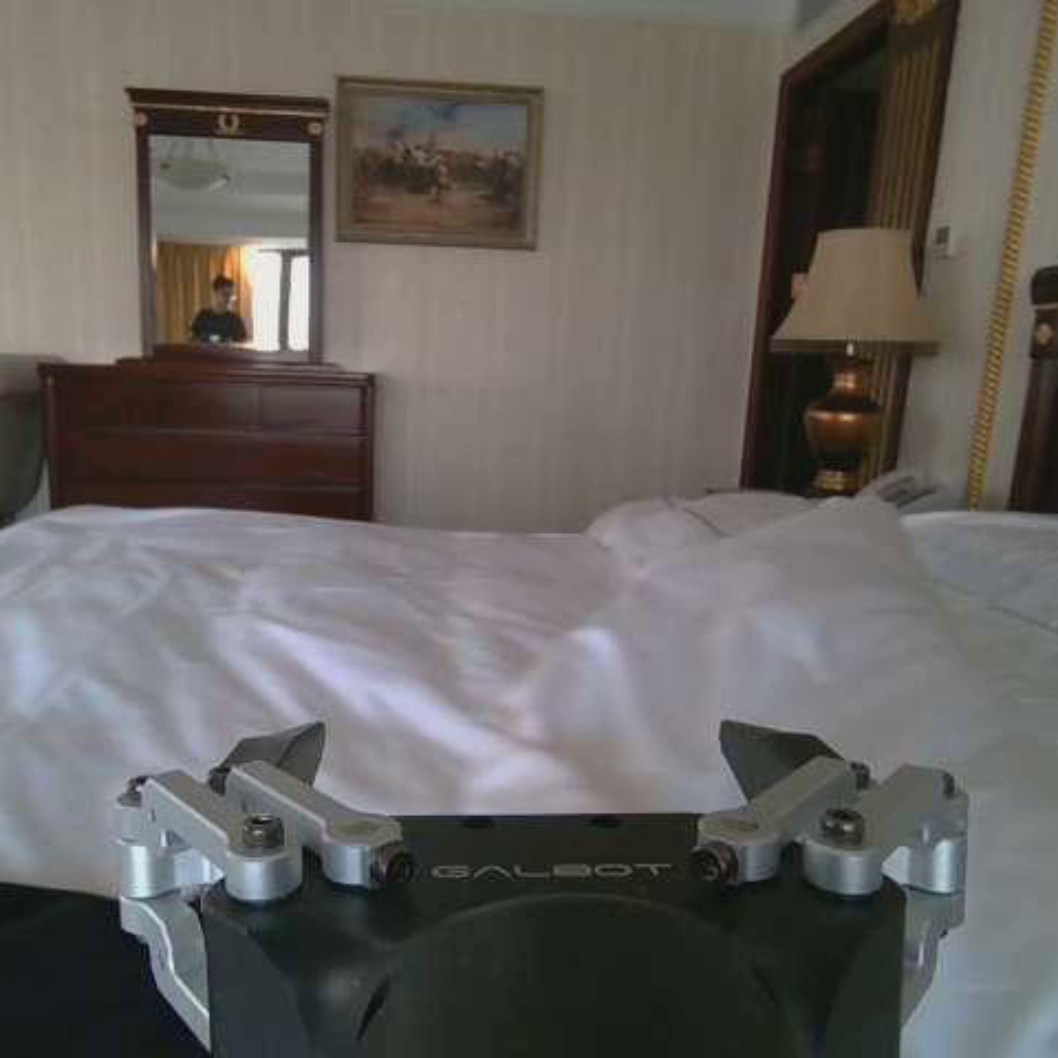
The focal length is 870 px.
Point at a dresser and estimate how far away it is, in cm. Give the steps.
Pixel: (137, 430)
Opposite edges: (44, 429), (370, 443)
Apparent size = √((370 - 44)² + (443 - 429)²) = 326 px
True size ≈ 113.5 cm
Distance from the camera = focal length × true size / apparent size = 870 × 113.5 / 326 = 302.9 cm
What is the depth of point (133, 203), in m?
3.33
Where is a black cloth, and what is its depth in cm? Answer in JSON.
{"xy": [36, 970], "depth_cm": 37.3}
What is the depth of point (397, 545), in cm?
148.8
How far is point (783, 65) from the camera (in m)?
3.36
